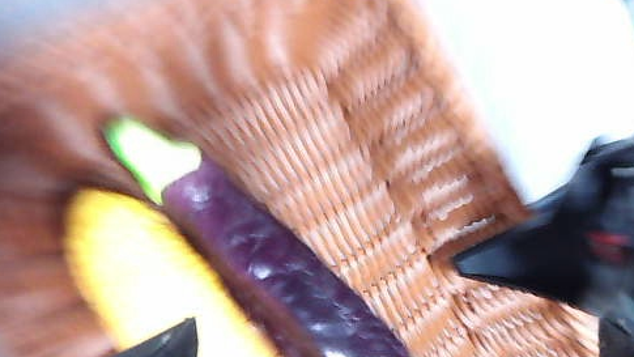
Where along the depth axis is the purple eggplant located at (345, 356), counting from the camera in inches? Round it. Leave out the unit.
9
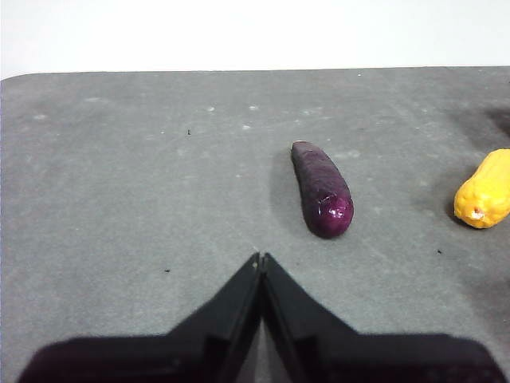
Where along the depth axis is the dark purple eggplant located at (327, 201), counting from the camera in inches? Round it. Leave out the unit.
12
